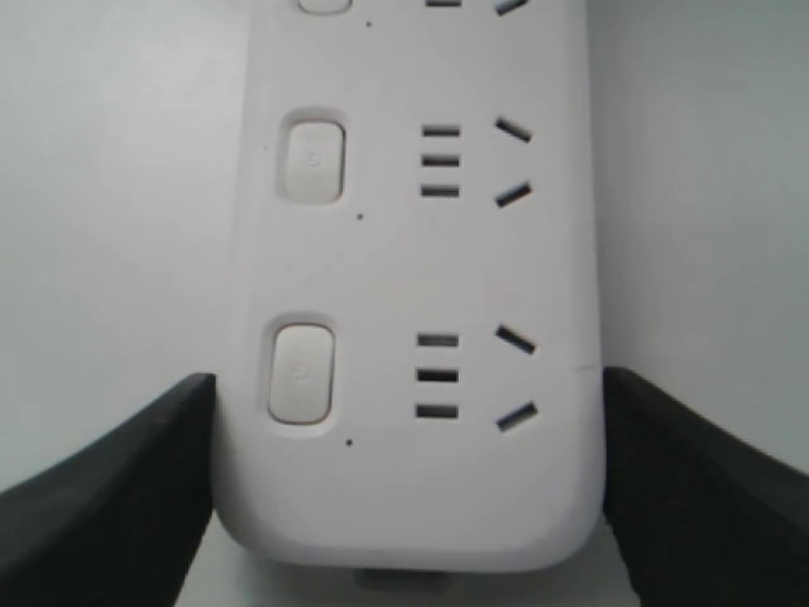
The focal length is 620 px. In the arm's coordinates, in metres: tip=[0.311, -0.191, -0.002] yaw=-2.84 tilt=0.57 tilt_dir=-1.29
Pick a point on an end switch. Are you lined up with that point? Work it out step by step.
End switch: at (301, 372)
Where the gripper would land: (408, 437)
Offset right in the picture ≈ -0.018 m
Offset up in the picture ≈ 0.012 m
Picture right, in the arm's axes = (cos(yaw), sin(yaw)) = (cos(-2.84), sin(-2.84)) = (-0.955, -0.297)
Picture up, in the arm's axes = (-sin(yaw), cos(yaw)) = (0.297, -0.955)
Move = offset right × picture right + offset up × picture up = -0.018 × (-0.955, -0.297) + 0.012 × (0.297, -0.955) = (0.021, -0.006) m
Goal = tip + move = (0.311, -0.191) + (0.021, -0.006) = (0.332, -0.197) m
Length of the move = √(0.021² + (-0.006)²) = 0.022 m
Lined up (within 0.02 m)? 0.022 ≥ 0.02, so no
